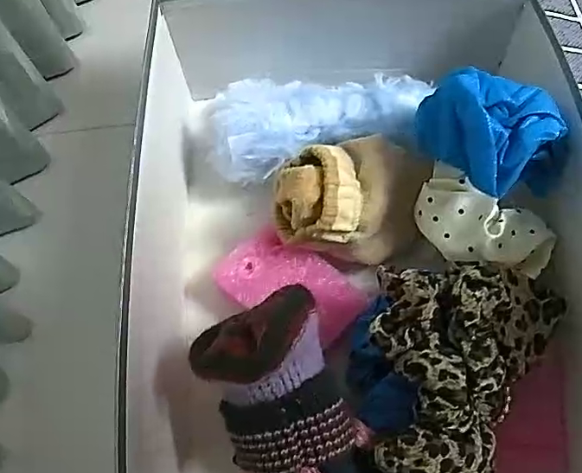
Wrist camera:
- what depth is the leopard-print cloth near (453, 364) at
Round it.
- 8 in.
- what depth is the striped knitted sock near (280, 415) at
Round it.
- 8 in.
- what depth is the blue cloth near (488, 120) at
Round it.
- 8 in.
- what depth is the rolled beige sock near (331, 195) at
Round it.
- 9 in.
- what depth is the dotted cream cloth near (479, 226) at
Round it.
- 9 in.
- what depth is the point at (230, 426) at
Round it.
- 8 in.
